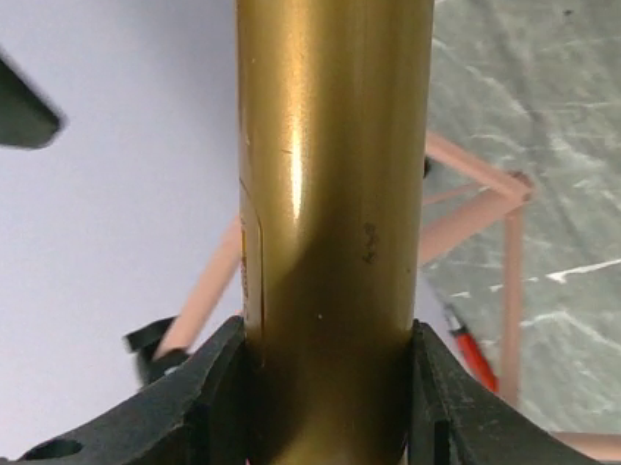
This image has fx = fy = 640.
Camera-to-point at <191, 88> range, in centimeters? About 75.3 cm
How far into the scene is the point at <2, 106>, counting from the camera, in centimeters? About 18.7 cm
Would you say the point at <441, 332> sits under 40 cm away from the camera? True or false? False
